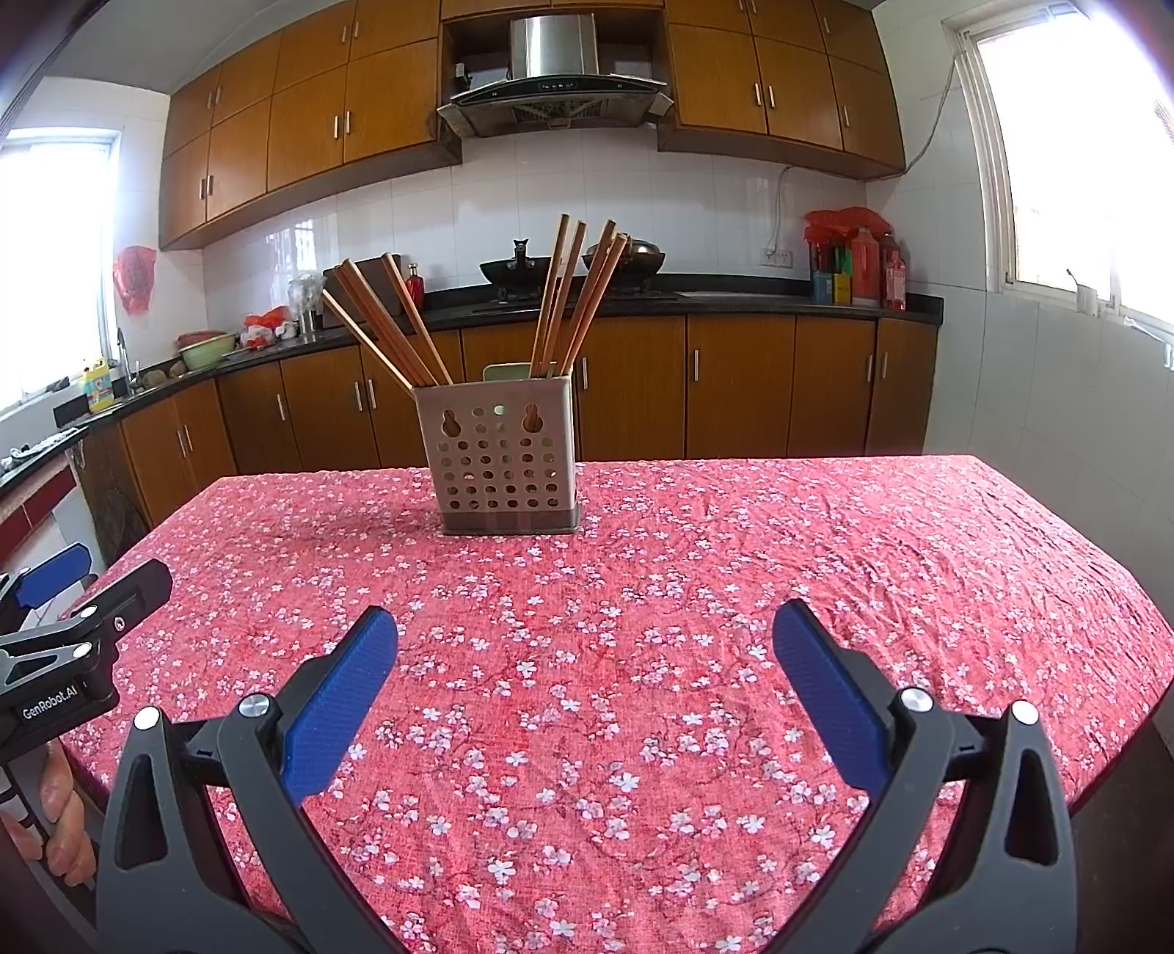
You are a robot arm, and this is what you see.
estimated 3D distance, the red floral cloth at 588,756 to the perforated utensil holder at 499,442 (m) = 0.25
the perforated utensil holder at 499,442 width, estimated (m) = 0.13
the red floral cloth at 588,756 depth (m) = 0.20
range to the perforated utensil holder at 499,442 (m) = 0.37
